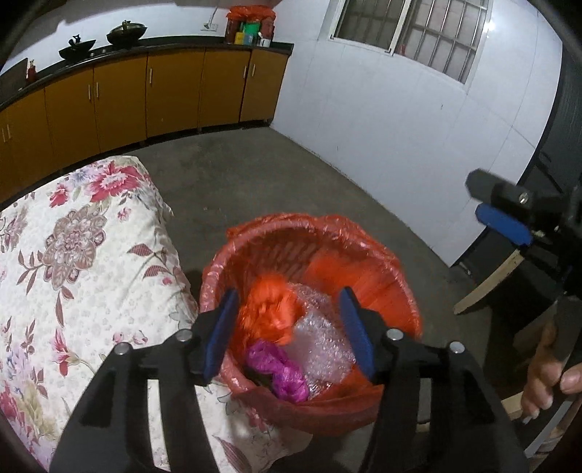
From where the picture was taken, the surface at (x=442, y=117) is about 89cm away.
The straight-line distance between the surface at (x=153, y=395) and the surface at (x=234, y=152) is 155cm.
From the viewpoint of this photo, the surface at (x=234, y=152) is 147cm away.
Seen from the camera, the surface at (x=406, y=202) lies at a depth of 126cm.
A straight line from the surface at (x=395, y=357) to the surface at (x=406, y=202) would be 141cm long.
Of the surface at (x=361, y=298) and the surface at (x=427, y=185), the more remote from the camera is the surface at (x=427, y=185).
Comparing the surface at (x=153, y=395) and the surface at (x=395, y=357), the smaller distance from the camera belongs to the surface at (x=395, y=357).
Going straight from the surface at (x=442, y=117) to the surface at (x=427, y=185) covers 42cm.
